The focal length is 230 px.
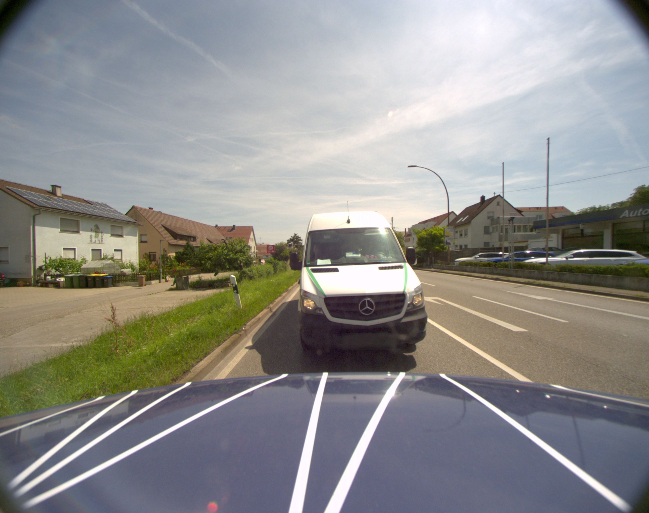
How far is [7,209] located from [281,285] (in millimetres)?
25775

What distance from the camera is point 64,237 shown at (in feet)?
69.7

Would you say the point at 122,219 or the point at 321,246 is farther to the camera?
the point at 122,219

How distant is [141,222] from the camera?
115ft

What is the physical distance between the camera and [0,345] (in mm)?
6342

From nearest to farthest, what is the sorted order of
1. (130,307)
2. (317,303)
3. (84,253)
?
(317,303)
(130,307)
(84,253)

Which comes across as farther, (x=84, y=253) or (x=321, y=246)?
(x=84, y=253)

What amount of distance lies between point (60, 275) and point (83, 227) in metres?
5.91

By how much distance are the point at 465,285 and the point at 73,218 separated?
33.6 m

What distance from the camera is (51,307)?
38.3 feet

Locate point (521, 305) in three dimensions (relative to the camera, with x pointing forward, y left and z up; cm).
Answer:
(692, -595, -140)

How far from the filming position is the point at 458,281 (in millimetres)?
13503

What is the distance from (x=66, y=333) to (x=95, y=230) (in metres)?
24.1

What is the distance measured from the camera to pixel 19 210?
1892 cm

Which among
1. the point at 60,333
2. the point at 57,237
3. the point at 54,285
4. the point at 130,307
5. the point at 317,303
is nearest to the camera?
the point at 317,303

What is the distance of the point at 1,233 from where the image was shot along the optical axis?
18.9 meters

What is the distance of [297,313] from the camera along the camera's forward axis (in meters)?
3.23

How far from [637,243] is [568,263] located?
1993 centimetres

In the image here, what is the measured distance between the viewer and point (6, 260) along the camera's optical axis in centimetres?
1917

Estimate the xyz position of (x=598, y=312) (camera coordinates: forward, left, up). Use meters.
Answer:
(5.95, -7.13, -1.40)

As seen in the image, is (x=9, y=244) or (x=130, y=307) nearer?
(x=130, y=307)

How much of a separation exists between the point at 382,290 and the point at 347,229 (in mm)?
1627

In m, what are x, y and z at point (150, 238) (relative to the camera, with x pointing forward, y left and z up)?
(35.23, 27.03, 3.12)
